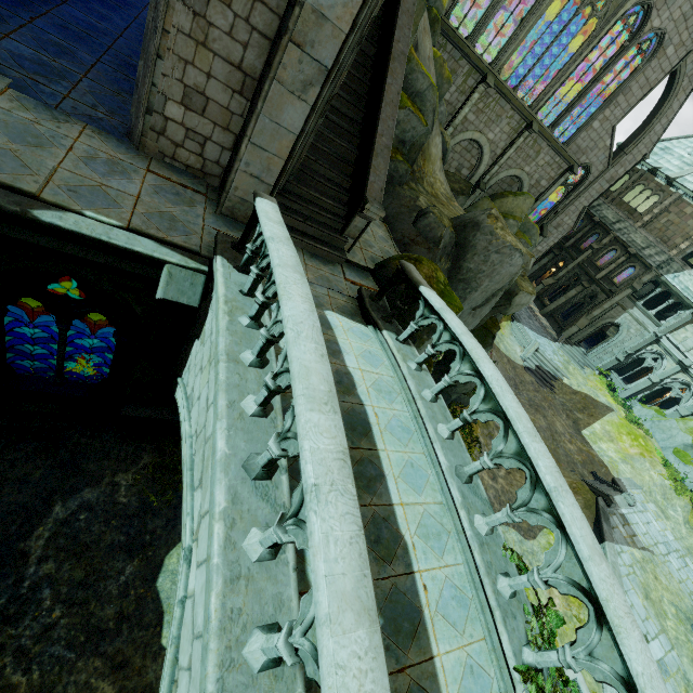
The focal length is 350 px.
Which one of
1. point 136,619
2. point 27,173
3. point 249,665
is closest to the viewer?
point 249,665

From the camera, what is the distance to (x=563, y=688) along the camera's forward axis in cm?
382

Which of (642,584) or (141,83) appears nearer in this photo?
(141,83)

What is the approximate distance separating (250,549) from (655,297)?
44.1 m

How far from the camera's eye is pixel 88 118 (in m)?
6.42

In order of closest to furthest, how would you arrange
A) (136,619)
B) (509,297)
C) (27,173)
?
(27,173), (136,619), (509,297)

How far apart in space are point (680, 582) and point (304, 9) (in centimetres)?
2853

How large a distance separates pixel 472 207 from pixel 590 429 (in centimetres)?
1843

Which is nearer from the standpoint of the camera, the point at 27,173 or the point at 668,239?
the point at 27,173

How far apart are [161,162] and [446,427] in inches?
286

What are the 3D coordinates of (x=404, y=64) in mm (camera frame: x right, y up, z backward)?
(1420, 6913, -8492)

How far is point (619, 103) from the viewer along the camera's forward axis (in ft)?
76.2

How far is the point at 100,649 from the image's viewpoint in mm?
6840

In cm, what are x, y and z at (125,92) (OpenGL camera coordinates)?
(-493, 566, -772)

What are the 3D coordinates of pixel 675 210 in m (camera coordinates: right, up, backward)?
(28.51, 11.79, -30.06)

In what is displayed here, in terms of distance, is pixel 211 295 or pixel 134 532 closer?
pixel 211 295

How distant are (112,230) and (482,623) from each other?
720 cm

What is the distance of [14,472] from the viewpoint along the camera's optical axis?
7.65 m

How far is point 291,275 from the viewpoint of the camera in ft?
12.1

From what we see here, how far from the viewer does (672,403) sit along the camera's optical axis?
1481 inches

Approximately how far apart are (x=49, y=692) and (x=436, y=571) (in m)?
7.59

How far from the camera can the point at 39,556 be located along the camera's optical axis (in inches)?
276

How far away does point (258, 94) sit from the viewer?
5902 mm
